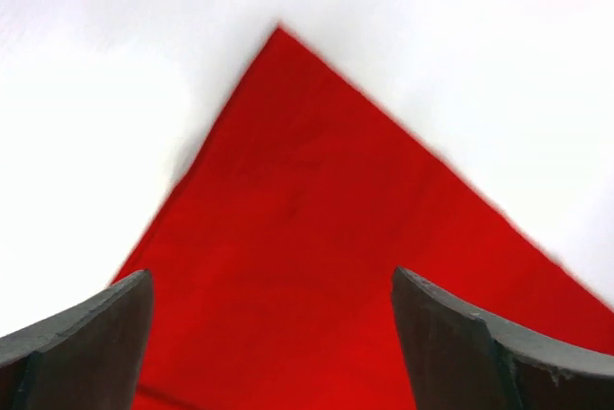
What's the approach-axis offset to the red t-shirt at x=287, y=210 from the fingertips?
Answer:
91 mm
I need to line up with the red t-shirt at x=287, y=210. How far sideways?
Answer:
8 mm to the right
